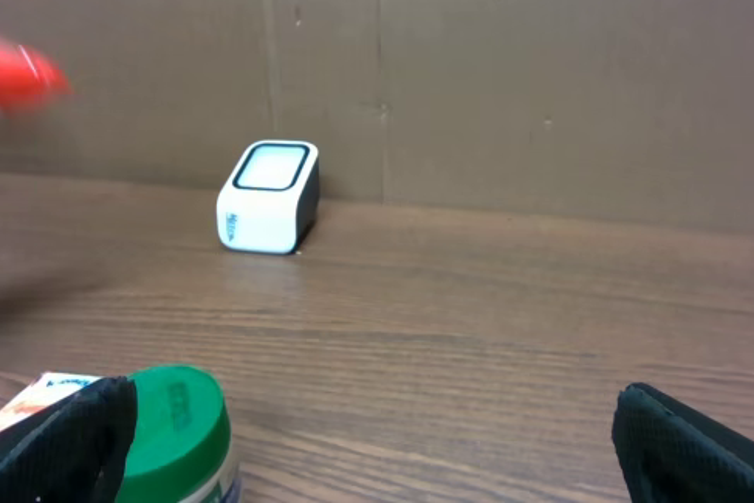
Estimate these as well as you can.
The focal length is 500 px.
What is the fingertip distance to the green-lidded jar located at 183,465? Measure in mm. 155 mm
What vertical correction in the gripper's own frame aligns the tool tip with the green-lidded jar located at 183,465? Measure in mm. down: 109 mm
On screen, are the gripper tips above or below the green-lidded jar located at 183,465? above
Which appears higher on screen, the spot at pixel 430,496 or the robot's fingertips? the robot's fingertips
